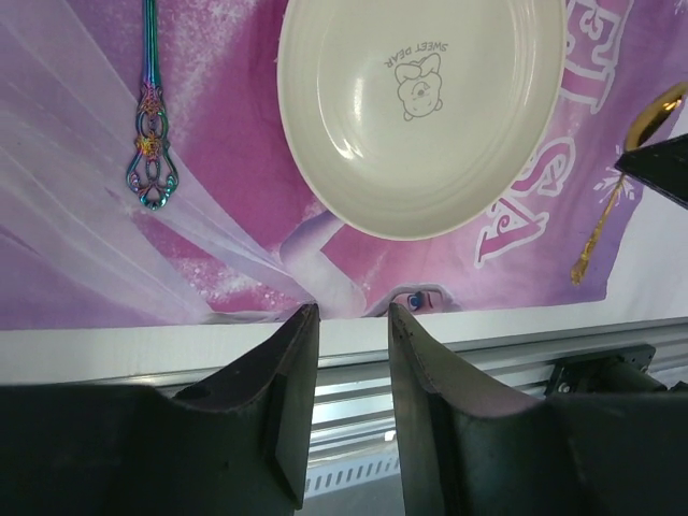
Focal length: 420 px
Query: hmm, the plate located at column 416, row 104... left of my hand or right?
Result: right
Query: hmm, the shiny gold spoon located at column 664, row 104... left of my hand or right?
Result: right
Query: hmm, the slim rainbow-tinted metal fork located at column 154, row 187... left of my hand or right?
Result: left
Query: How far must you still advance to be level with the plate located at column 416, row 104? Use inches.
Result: 6.7
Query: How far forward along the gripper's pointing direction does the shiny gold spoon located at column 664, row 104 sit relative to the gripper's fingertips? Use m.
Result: 0.191
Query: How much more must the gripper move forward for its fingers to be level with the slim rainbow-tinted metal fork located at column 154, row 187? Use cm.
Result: 9.3
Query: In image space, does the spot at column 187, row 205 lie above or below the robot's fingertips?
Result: above
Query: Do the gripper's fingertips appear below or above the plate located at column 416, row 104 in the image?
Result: below
